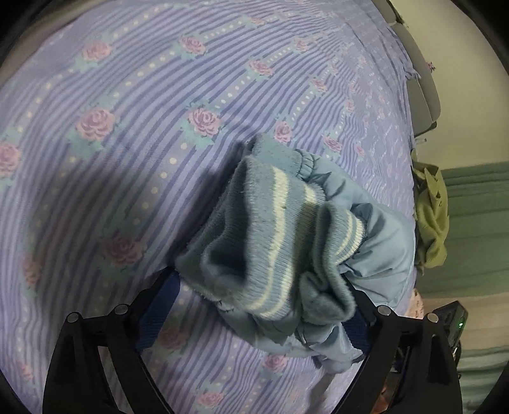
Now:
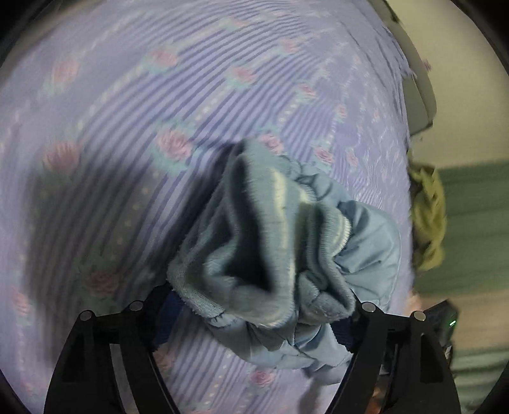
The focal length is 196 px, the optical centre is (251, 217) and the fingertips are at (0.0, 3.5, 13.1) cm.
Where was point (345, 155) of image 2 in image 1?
[353, 146]
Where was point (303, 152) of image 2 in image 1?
[313, 140]
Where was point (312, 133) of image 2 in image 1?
[323, 124]
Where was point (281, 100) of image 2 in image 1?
[295, 92]
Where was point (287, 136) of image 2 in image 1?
[301, 124]
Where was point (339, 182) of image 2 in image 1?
[347, 170]
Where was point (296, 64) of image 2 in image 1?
[308, 60]
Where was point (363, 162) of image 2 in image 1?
[369, 155]
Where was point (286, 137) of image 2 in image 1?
[300, 125]
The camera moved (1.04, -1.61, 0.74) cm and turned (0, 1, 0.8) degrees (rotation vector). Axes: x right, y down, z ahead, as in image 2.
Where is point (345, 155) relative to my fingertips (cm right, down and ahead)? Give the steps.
In image 1: (353, 146)
Lens distortion: too large to triangulate
Depth by eye: about 19.4 cm
Right of the camera: about 10.6 cm
Down from the camera: about -6.9 cm
Offset = (right, down, depth) - fingertips = (10.6, -6.9, 19.4) - (0.0, 3.5, 13.1) = (10.6, -10.4, 6.3) cm
Would closing now pinch that exact spot? no
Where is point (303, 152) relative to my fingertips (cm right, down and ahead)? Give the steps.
In image 1: (313, 140)
Lens distortion: too large to triangulate
Depth by eye: about 14.9 cm
Right of the camera: about 4.2 cm
Down from the camera: about -5.2 cm
Offset = (right, down, depth) - fingertips = (4.2, -5.2, 14.9) - (0.0, 3.5, 13.1) = (4.2, -8.7, 1.8) cm
Would closing now pinch that exact spot? no
